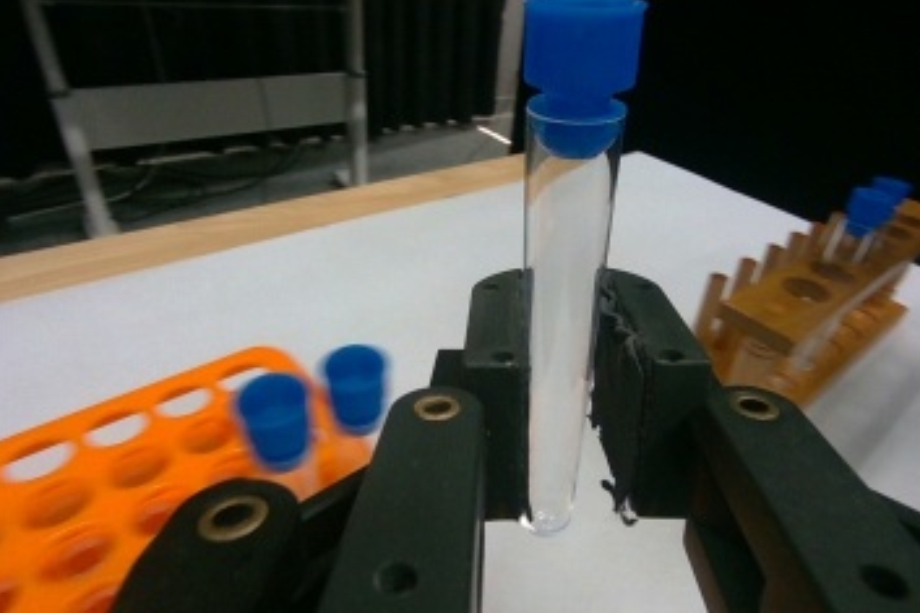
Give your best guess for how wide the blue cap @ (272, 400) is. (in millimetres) 12 millimetres
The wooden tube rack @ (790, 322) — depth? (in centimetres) 23.5 centimetres
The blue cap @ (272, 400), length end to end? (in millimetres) 22 millimetres
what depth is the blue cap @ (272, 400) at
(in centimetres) 12.5 centimetres
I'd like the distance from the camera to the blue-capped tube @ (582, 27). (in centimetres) 6.1 centimetres
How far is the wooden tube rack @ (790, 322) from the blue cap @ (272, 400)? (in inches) 8.0 inches
